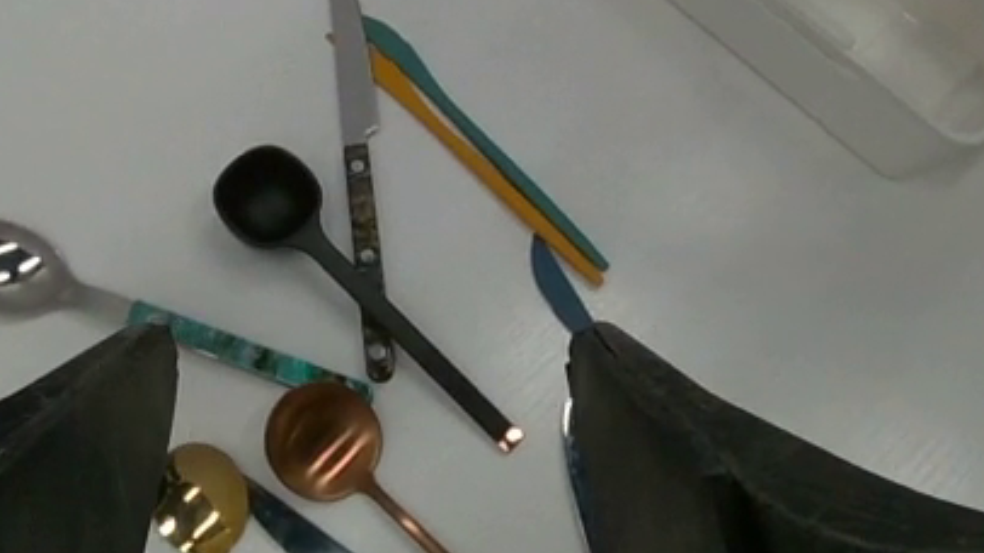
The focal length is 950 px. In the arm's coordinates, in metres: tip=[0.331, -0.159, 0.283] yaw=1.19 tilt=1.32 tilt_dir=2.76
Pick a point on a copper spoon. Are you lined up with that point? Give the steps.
Copper spoon: pixel (321, 430)
Where the gripper would land if lowered straight down: (413, 536)
Offset right in the image ≈ -0.037 m
Offset up in the image ≈ 0.040 m
Image right, in the arm's axes = (cos(yaw), sin(yaw)) = (cos(1.19), sin(1.19)) = (0.372, 0.928)
Image up, in the arm's axes = (-sin(yaw), cos(yaw)) = (-0.928, 0.372)
Move = offset right * image right + offset up * image up = -0.037 * (0.372, 0.928) + 0.040 * (-0.928, 0.372) = (-0.051, -0.019) m
New position = tip + move = (0.331, -0.159) + (-0.051, -0.019) = (0.280, -0.178) m
Length of the move = sqrt((-0.051)^2 + (-0.019)^2) = 0.054 m
Lined up (within 0.02 m)? 0.054 >= 0.02, so no
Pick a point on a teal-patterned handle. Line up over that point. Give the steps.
Teal-patterned handle: pixel (262, 360)
Where the gripper would land if lowered straight down: (413, 536)
Offset right in the image ≈ -0.065 m
Offset up in the image ≈ 0.074 m
Image right, in the arm's axes = (cos(yaw), sin(yaw)) = (cos(1.19), sin(1.19)) = (0.372, 0.928)
Image up, in the arm's axes = (-sin(yaw), cos(yaw)) = (-0.928, 0.372)
Move = offset right * image right + offset up * image up = -0.065 * (0.372, 0.928) + 0.074 * (-0.928, 0.372) = (-0.093, -0.033) m
New position = tip + move = (0.331, -0.159) + (-0.093, -0.033) = (0.238, -0.192) m
Length of the move = sqrt((-0.093)^2 + (-0.033)^2) = 0.099 m
Lined up before moving (within 0.02 m)? 0.099 >= 0.02, so no
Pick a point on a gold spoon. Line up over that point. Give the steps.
Gold spoon: pixel (202, 503)
Where the gripper would land if lowered straight down: (413, 536)
Offset right in the image ≈ -0.086 m
Offset up in the image ≈ 0.013 m
Image right, in the arm's axes = (cos(yaw), sin(yaw)) = (cos(1.19), sin(1.19)) = (0.372, 0.928)
Image up, in the arm's axes = (-sin(yaw), cos(yaw)) = (-0.928, 0.372)
Move = offset right * image right + offset up * image up = -0.086 * (0.372, 0.928) + 0.013 * (-0.928, 0.372) = (-0.044, -0.075) m
New position = tip + move = (0.331, -0.159) + (-0.044, -0.075) = (0.287, -0.234) m
Length of the move = sqrt((-0.044)^2 + (-0.075)^2) = 0.087 m
Lined up before moving (within 0.02 m)? 0.087 >= 0.02, so no
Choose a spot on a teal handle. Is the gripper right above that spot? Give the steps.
Teal handle: pixel (381, 32)
Where the gripper would land if lowered straight down: (413, 536)
Offset right in the image ≈ -0.013 m
Offset up in the image ≈ 0.248 m
Image right, in the arm's axes = (cos(yaw), sin(yaw)) = (cos(1.19), sin(1.19)) = (0.372, 0.928)
Image up, in the arm's axes = (-sin(yaw), cos(yaw)) = (-0.928, 0.372)
Move = offset right * image right + offset up * image up = -0.013 * (0.372, 0.928) + 0.248 * (-0.928, 0.372) = (-0.235, 0.080) m
New position = tip + move = (0.331, -0.159) + (-0.235, 0.080) = (0.096, -0.079) m
Length of the move = sqrt((-0.235)^2 + 0.080^2) = 0.248 m
Lined up (within 0.02 m)? 0.248 >= 0.02, so no
